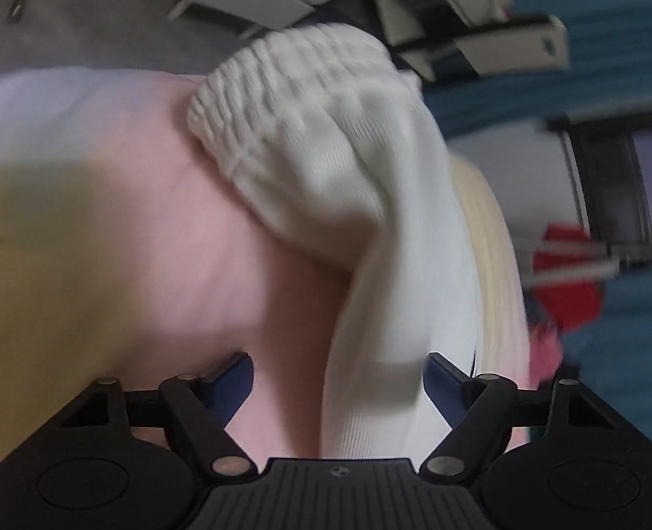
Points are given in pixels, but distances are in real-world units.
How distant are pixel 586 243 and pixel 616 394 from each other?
3.005 ft

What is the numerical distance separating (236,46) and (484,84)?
4.371 feet

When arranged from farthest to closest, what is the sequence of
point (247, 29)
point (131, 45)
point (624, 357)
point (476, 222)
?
point (624, 357), point (247, 29), point (131, 45), point (476, 222)

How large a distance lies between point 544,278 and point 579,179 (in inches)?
27.34

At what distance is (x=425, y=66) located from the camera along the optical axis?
1.364 meters

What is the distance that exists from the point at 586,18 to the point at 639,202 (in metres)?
1.075

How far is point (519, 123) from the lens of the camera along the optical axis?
1.708 m

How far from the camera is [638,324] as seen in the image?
1310mm

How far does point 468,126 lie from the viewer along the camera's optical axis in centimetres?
179.4

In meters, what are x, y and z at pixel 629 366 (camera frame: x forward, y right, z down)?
(1.337, 1.538, 0.513)

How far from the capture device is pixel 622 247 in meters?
1.020

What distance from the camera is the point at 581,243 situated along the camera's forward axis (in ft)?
3.963

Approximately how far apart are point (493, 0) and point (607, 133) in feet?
3.557

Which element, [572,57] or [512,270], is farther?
[572,57]

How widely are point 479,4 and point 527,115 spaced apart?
0.752 metres

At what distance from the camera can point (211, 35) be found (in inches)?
40.58

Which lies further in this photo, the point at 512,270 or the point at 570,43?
the point at 570,43

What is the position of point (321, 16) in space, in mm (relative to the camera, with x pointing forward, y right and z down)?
(1521, -34, -1228)

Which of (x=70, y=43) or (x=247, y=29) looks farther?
(x=247, y=29)

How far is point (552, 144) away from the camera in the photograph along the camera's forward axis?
5.302 feet

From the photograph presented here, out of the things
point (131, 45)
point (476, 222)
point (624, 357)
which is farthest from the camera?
point (624, 357)

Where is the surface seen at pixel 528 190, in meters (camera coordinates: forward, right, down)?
(1.719, 1.073, -0.403)

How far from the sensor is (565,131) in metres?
1.554
